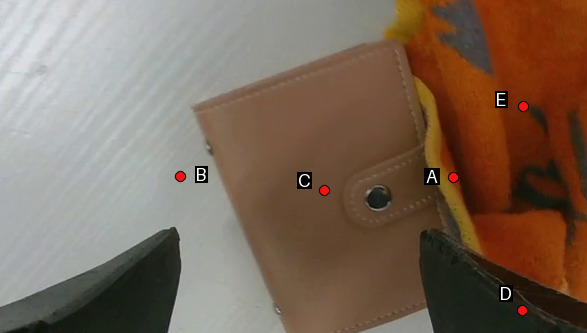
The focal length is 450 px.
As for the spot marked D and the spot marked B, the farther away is the spot marked B.
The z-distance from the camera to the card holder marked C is 17 cm.
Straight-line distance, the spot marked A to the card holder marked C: 5 cm.
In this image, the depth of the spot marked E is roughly 16 cm.
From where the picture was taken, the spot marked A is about 16 cm away.
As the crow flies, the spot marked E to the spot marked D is 11 cm.
